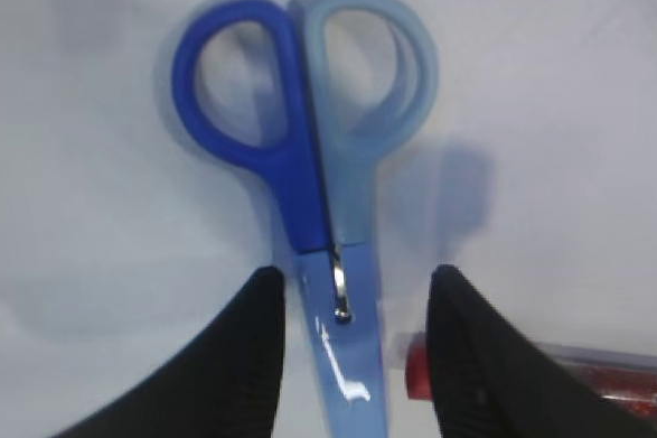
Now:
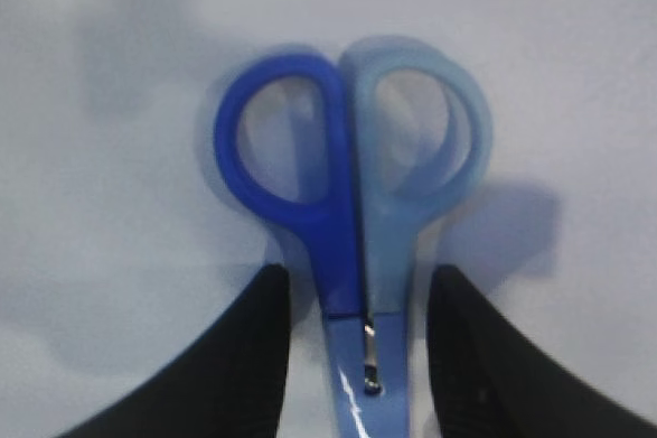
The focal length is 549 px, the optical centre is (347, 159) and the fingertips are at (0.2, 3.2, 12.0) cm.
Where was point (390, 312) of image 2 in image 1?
[355, 243]
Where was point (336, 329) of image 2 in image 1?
[305, 264]
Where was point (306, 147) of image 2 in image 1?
[262, 92]
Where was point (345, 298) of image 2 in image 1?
[311, 233]
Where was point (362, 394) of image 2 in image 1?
[333, 324]
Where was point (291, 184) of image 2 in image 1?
[252, 129]
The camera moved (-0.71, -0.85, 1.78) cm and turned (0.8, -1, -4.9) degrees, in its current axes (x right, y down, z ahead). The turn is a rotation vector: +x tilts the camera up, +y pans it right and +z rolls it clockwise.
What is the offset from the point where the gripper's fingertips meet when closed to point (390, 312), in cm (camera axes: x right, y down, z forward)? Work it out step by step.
In image 1: (355, 243)
Lens distortion: small
With the camera's turn undone = (355, 243) rotated by (-0.8, 1, 4.9) degrees = (357, 252)
Parallax in y = 252 - 312 = -60 px
Pixels from centre = 252 - 159 = 93 px
Depth = (focal length * move down - pixels from centre * move ahead) / parallax = (549 * (-0.85) - 93 * 1.78) / (-60) = (-466.65 - 165.54) / (-60) = -632.19 / (-60) = 10.5 cm
Right of the camera = (x - centre x) * depth / focal length = (390 - 347) * 10.5 / 549 = 0.8 cm
Down from the camera = (y - centre y) * depth / focal length = (312 - 159) * 10.5 / 549 = 2.9 cm
Offset = (right, down, depth) - fingertips = (0.8, 2.9, 10.5) - (0.2, 3.2, 12.0) = (0.6, -0.3, -1.5) cm
Between the fingers? yes
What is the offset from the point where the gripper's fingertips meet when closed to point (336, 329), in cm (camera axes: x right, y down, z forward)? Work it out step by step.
In image 1: (305, 264)
Lens distortion: small
With the camera's turn undone = (305, 264) rotated by (-0.8, 1, 4.9) degrees = (305, 268)
Parallax in y = 268 - 329 = -61 px
Pixels from centre = 268 - 159 = 109 px
Depth = (focal length * move down - pixels from centre * move ahead) / parallax = (549 * (-0.85) - 109 * 1.78) / (-61) = (-466.65 - 194.02) / (-61) = -660.67 / (-61) = 10.8 cm
Right of the camera = (x - centre x) * depth / focal length = (336 - 347) * 10.8 / 549 = -0.2 cm
Down from the camera = (y - centre y) * depth / focal length = (329 - 159) * 10.8 / 549 = 3.3 cm
Offset = (right, down, depth) - fingertips = (-0.2, 3.3, 10.8) - (0.2, 3.2, 12.0) = (-0.4, 0.1, -1.2) cm
Between the fingers? yes
